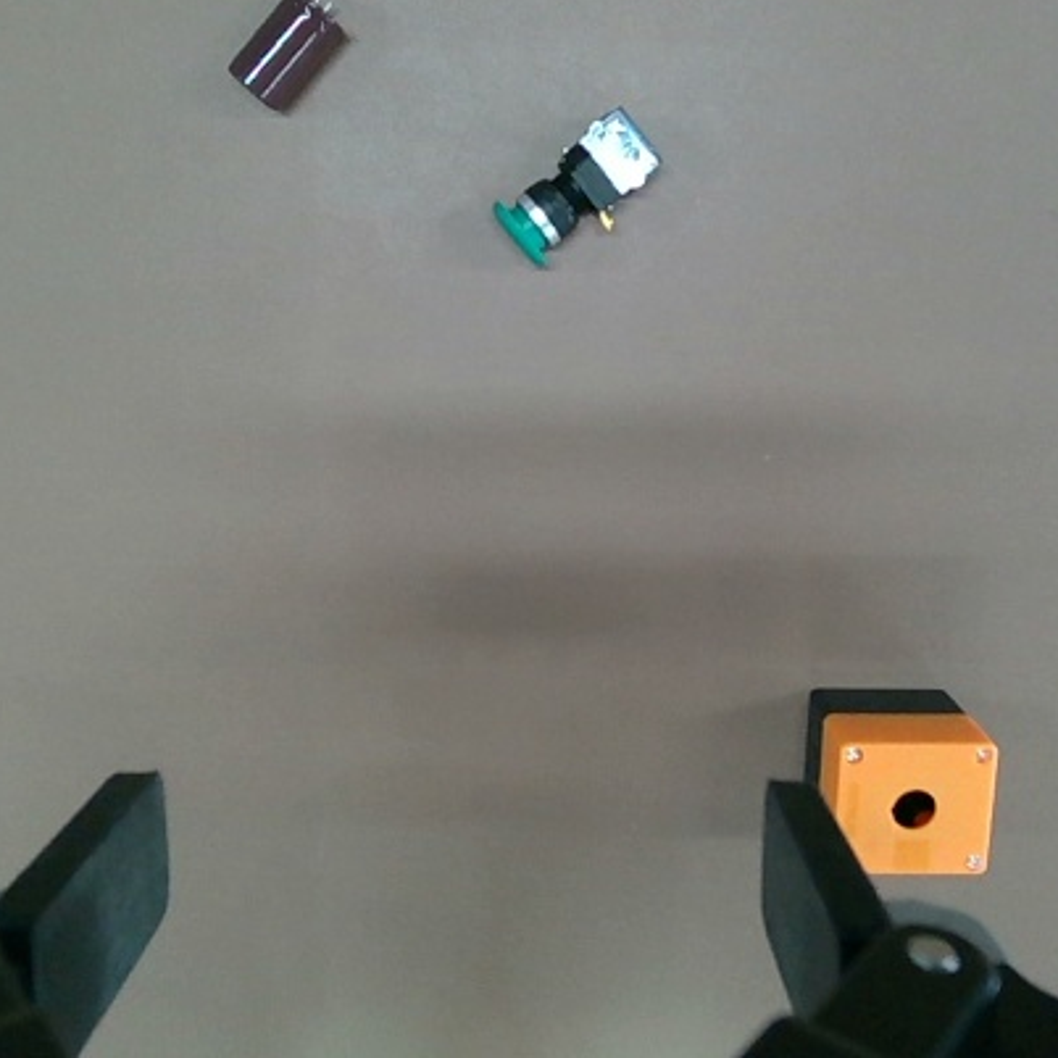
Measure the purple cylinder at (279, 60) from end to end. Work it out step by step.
Actual size ≈ 5.4 cm
Edge pixels: (253, 94), (326, 4)
Size in the image = √((326 - 253)² + (94 - 4)²) = 116 px
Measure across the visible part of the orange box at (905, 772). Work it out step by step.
Actual size ≈ 7.9 cm
Edge pixels: (905, 714), (905, 872)
Size in the image = 872 - 714 = 158 px
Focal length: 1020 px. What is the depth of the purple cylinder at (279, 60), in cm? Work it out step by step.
Depth = focal length · actual size / size in the image = 1020 · 5.4 / 116 = 47.5 cm
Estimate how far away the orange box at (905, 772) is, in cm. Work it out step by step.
Depth = focal length · actual size / size in the image = 1020 · 7.9 / 158 = 51.0 cm
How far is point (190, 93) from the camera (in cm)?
49.9
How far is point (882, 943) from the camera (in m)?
0.11
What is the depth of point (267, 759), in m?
0.56
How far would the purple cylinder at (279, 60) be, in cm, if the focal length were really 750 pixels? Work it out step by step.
Depth = focal length · actual size / size in the image = 750 · 5.4 / 116 = 34.9 cm
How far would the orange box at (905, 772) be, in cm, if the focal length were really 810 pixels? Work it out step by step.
Depth = focal length · actual size / size in the image = 810 · 7.9 / 158 = 40.5 cm
